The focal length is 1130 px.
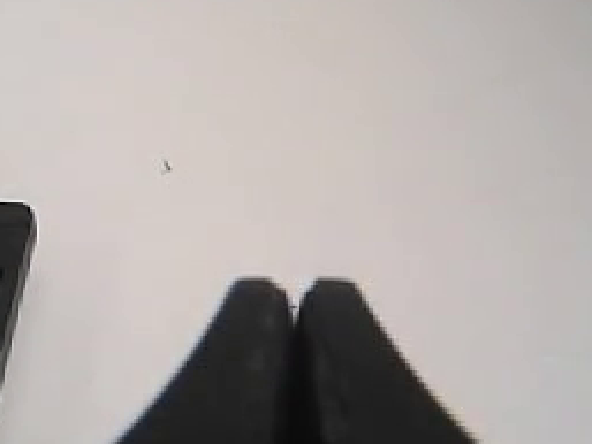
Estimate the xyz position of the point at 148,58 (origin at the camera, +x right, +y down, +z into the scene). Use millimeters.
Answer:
(-64, -71, 489)

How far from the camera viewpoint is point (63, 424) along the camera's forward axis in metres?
0.335

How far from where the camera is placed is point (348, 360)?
98mm

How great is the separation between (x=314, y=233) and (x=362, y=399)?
320 mm

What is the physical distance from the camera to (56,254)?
0.389 metres

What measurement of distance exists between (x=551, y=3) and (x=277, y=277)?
0.256 metres

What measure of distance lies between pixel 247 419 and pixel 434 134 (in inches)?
15.22

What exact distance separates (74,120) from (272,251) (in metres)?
0.106

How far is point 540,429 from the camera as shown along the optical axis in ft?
1.151

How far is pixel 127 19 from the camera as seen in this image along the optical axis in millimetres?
514

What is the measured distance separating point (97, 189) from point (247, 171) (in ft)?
0.188

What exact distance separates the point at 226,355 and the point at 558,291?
12.47 inches

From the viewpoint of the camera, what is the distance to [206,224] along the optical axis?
1.338 feet

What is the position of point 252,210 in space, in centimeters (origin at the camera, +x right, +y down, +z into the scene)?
(-1.6, -0.4, 41.6)

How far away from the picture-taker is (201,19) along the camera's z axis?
52.0 cm

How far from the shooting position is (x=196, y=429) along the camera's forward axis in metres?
0.086

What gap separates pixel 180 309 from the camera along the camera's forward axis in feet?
1.230

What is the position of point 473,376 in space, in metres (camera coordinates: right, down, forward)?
(0.056, 0.048, 0.364)
